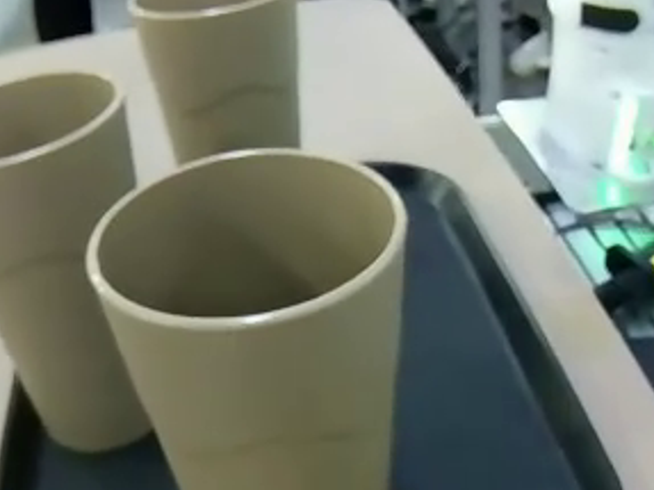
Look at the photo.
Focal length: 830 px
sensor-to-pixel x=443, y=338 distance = 16 inches
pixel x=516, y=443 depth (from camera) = 14 inches
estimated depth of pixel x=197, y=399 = 8 inches
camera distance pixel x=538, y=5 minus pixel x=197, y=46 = 96 inches
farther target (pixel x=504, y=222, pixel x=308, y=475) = Pixel x=504, y=222
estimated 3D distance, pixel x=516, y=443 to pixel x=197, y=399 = 8 inches
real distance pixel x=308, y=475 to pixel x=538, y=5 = 112 inches
